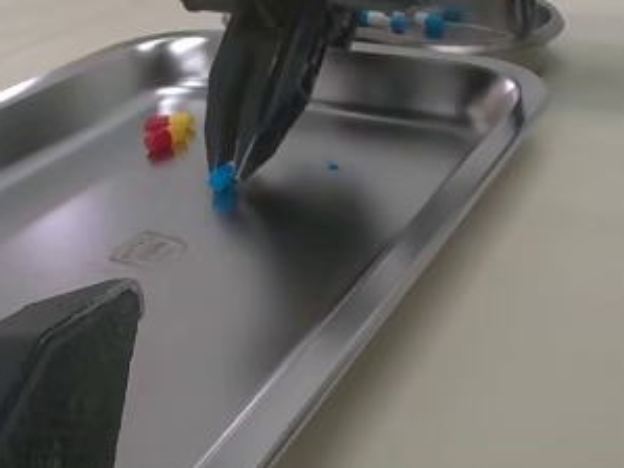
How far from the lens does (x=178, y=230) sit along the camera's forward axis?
0.285 metres

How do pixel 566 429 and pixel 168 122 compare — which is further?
pixel 168 122

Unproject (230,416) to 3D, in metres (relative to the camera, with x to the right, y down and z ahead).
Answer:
(-0.019, 0.044, 0.202)

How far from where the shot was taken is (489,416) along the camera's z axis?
197 millimetres

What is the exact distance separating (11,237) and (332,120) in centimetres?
14.1

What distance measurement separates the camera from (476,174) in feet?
0.856

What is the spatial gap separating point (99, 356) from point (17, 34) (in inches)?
18.42

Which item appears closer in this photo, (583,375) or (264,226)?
(583,375)

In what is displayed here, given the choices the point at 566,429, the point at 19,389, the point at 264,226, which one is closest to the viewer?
the point at 19,389

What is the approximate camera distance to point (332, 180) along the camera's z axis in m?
0.308

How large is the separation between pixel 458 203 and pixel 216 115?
0.354 feet

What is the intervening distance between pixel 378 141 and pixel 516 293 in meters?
0.116

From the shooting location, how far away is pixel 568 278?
24.3 centimetres

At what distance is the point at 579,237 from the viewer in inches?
10.41

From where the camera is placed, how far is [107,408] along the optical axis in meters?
0.090

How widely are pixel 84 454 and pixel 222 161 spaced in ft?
0.758

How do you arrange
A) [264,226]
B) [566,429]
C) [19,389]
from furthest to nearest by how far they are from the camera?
[264,226]
[566,429]
[19,389]

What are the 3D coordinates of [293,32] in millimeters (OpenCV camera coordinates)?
(-6, -74, 299)

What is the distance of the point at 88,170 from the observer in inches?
13.09

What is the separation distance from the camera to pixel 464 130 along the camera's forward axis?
33.2cm

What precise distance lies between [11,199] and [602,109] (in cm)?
24.4

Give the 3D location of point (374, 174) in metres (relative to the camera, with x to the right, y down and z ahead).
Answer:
(0.024, -0.023, 0.309)

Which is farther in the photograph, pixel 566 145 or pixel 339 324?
pixel 566 145
